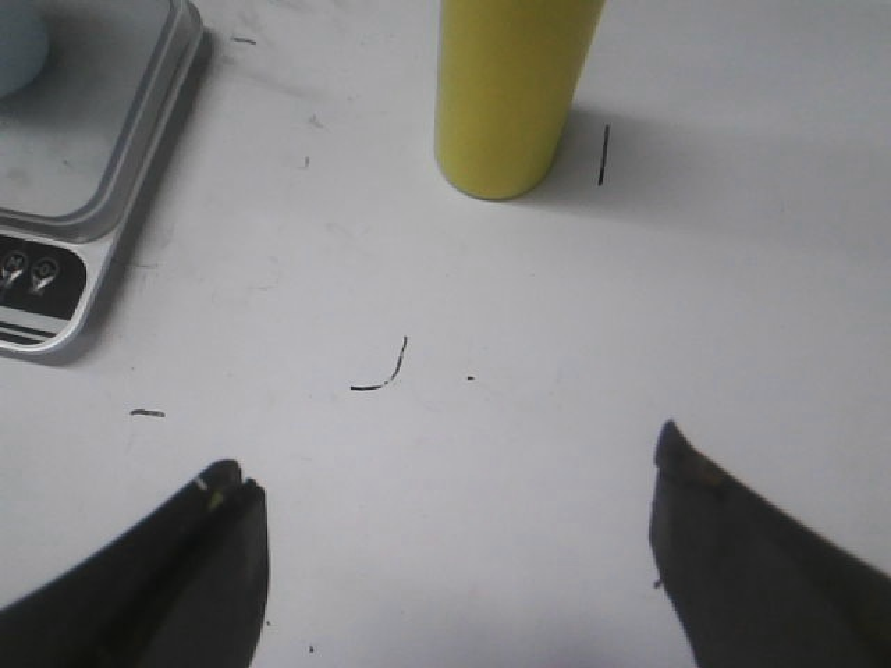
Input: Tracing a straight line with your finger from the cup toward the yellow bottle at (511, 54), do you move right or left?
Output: Right
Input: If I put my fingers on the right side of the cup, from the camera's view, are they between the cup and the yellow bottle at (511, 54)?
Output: Yes
